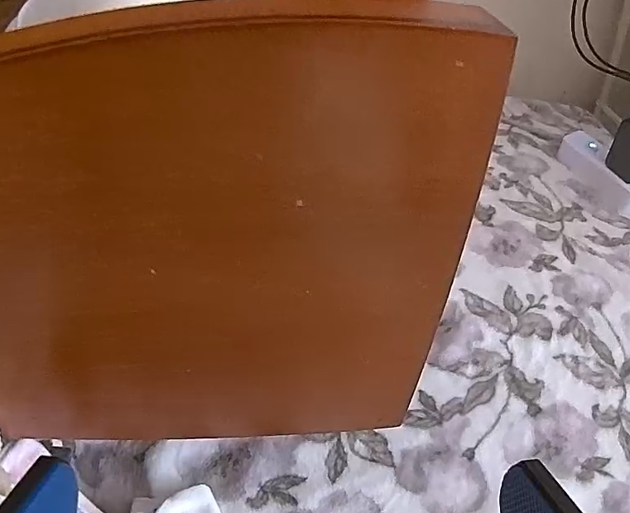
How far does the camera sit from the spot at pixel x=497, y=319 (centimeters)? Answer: Approx. 37.1cm
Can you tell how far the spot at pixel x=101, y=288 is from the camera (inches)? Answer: Approx. 4.6in
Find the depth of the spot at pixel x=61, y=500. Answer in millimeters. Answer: Approx. 91mm
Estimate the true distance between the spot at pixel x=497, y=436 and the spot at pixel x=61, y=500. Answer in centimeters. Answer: Approx. 28.0cm
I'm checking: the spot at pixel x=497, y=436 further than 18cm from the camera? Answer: Yes
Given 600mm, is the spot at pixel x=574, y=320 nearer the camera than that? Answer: Yes
